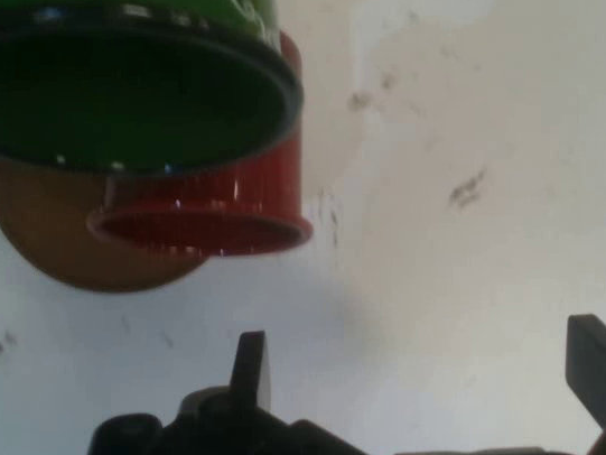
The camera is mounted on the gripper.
### Please tell me the depth of pixel (91, 197) as seen from the camera. Use metres.
Depth: 0.377 m.

### How far does the camera sit from pixel (278, 335) (metres)?
0.385 m.

### Determine whether pixel (274, 187) is positioned farther from the camera than pixel (421, 253). Return a boolean.
False

### Estimate how far from the lens pixel (539, 319) is. Use metres.
That's 0.388 m.

### How much distance lies between pixel (278, 335) and pixel (421, 253), point to point (metres)?
Straight line: 0.095 m.

### Checking: how far is pixel (389, 174) from my camera right now (metres)?
Its depth is about 0.394 m.

### I'd like the distance from the camera to pixel (66, 247). Use metres.
0.374 m, roughly.

